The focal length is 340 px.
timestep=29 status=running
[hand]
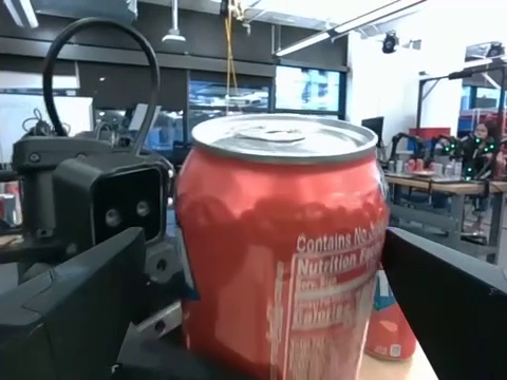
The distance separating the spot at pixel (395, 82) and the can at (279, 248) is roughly 17.6 ft.
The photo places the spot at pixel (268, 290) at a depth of 0.3 ft.
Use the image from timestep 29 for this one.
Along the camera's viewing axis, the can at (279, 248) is 0.3 ft out.
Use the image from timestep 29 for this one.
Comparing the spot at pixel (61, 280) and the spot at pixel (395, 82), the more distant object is the spot at pixel (395, 82).
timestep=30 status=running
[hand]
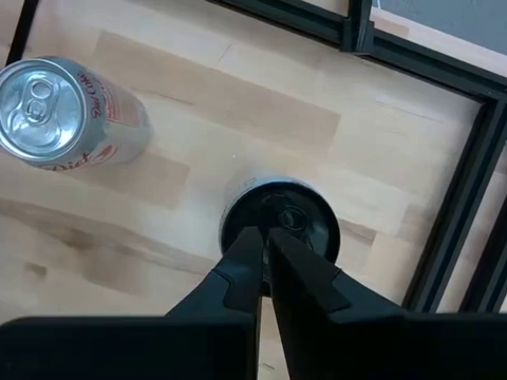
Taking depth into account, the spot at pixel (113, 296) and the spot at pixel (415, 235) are 0.9 ft apart.
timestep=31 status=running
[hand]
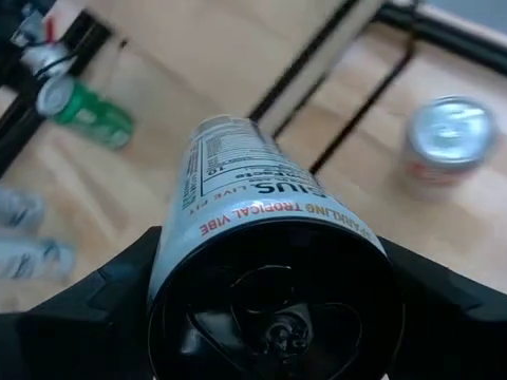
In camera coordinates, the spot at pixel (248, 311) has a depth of 0.2 ft.
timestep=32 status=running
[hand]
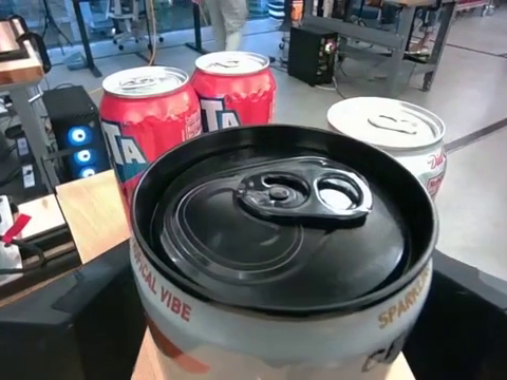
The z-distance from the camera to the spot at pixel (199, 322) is 0.2 ft.
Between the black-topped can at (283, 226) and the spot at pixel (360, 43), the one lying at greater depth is the spot at pixel (360, 43).
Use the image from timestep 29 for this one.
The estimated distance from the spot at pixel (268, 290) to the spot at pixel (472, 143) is 12.5 ft.
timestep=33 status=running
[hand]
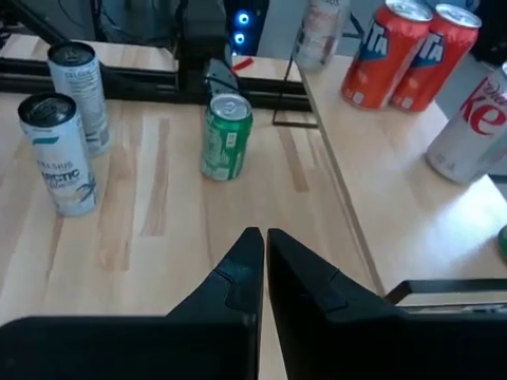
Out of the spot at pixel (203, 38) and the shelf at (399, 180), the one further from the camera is the spot at pixel (203, 38).
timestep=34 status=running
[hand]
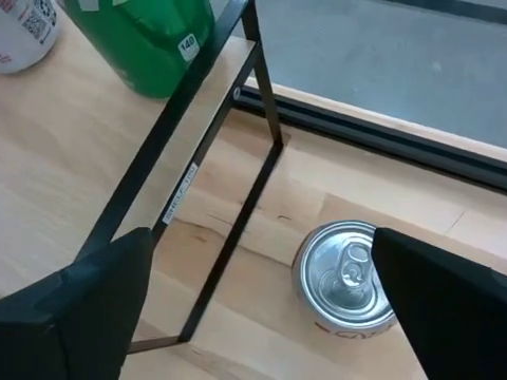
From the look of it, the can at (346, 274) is 0.6 ft from the camera.
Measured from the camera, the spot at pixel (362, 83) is 4.3 ft away.
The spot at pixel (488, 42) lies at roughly 4.2 ft from the camera.
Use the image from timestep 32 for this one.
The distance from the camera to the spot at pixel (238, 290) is 0.2 ft.
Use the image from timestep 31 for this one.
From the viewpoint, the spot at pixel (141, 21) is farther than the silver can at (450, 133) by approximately 0.3 ft.
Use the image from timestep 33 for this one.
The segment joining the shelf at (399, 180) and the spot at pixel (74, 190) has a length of 1.2 ft.
